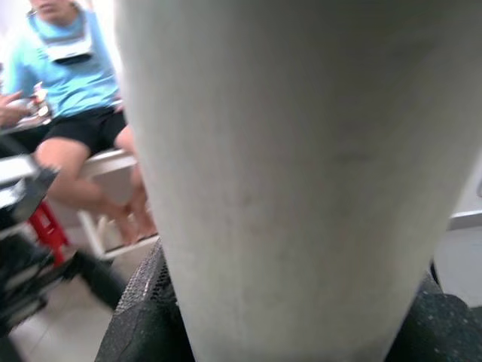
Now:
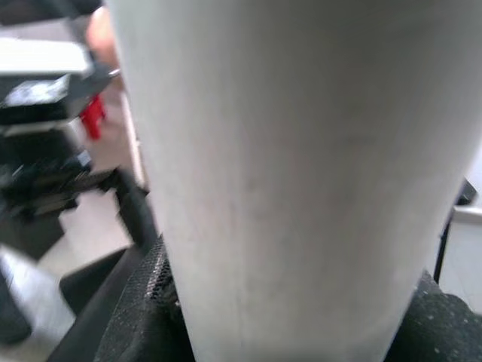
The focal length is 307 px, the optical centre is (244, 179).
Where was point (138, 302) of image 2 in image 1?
on the gripper
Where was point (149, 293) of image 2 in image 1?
on the gripper
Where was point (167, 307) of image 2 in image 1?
on the gripper
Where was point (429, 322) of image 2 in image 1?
on the gripper
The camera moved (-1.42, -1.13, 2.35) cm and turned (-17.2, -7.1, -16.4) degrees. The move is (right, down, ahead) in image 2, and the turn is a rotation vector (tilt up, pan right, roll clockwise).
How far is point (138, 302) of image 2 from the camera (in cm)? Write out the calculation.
In image 1: it moves with the camera, so can't triangulate
Depth ~ 6.3 cm
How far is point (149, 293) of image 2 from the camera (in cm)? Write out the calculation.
In image 1: it moves with the camera, so can't triangulate
Depth ~ 6.4 cm
